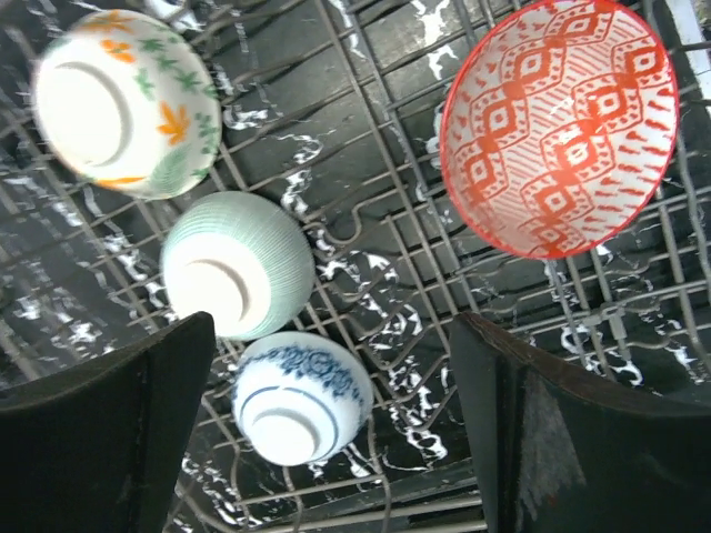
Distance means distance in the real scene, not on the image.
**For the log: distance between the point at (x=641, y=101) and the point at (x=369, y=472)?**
35.9 cm

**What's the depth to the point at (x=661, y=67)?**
19.8 cm

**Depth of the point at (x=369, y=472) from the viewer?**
40.8 cm

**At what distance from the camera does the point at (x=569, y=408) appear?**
7.1 cm

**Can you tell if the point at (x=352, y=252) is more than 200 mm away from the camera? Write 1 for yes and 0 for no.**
1

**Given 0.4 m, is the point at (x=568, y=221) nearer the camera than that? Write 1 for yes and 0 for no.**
1

